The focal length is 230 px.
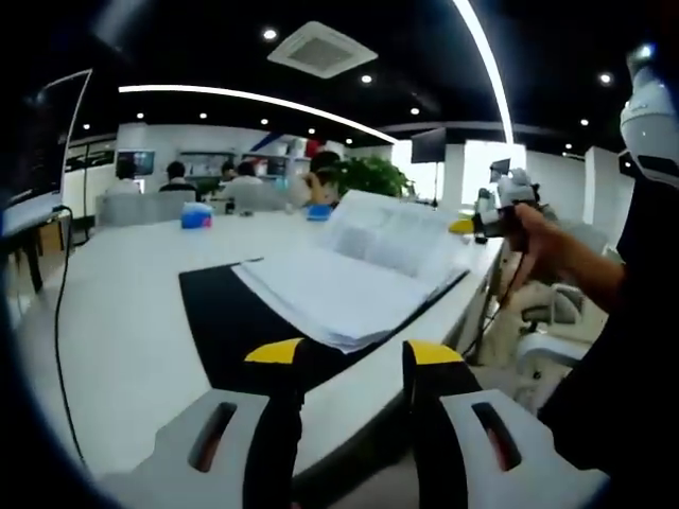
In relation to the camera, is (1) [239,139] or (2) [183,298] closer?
(2) [183,298]

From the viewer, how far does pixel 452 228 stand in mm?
385

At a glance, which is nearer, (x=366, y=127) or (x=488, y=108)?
(x=488, y=108)

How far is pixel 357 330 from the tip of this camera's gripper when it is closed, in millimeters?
100

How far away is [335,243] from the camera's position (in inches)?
19.66

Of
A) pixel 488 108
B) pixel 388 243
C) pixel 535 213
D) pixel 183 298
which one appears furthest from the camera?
pixel 488 108

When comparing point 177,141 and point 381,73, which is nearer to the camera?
point 381,73

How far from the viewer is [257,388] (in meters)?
0.063

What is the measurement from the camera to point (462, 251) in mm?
611

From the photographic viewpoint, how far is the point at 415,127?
500.8 cm

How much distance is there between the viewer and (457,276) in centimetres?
38.1

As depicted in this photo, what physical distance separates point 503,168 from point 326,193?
2.427 meters

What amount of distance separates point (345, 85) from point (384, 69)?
2.993 feet

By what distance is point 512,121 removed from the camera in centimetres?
327.1

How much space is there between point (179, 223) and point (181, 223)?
0.194m

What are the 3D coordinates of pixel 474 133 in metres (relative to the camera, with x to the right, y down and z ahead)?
(3.086, -2.833, 4.381)

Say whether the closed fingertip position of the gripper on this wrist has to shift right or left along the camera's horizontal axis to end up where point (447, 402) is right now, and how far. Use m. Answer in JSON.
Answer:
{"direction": "right", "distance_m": 0.032}

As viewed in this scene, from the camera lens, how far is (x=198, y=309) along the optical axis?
0.225 meters

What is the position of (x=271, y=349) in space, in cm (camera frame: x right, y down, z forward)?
(-3.7, 4.8, 9.4)

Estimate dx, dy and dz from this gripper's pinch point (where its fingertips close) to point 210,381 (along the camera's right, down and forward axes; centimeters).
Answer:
(-10.7, 5.5, 0.4)

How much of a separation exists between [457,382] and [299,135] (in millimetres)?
6631

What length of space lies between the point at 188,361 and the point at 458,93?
465.4 centimetres

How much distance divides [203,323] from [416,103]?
503.9cm

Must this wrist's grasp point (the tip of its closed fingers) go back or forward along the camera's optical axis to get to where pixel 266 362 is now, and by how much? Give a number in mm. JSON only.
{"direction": "back", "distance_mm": 43}

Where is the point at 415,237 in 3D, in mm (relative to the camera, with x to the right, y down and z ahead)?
(125, -21, 413)

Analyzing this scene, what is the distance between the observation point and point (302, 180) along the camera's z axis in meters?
1.555

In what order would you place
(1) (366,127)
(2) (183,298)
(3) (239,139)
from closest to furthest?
(2) (183,298), (3) (239,139), (1) (366,127)
